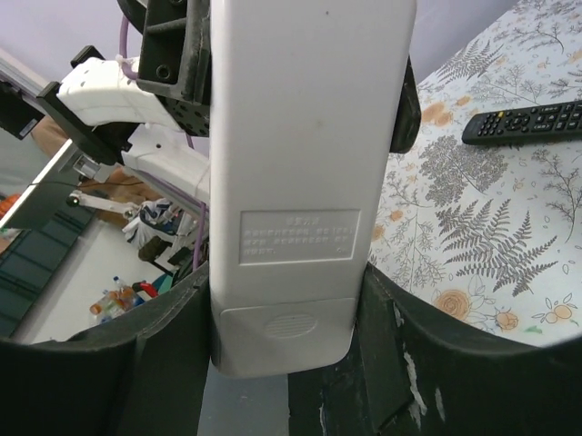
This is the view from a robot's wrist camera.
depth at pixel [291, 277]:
11.5 centimetres
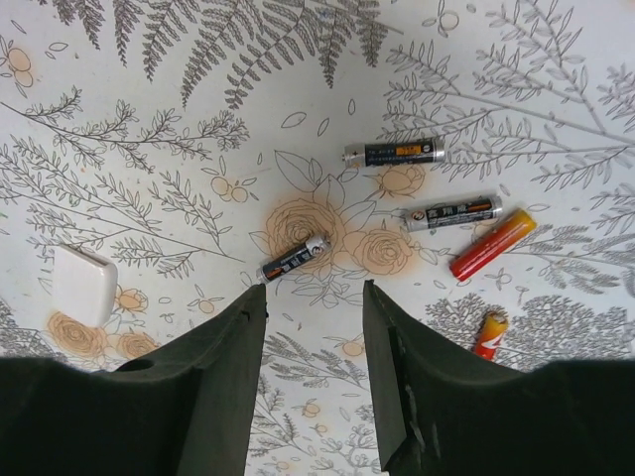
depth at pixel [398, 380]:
8.3 centimetres
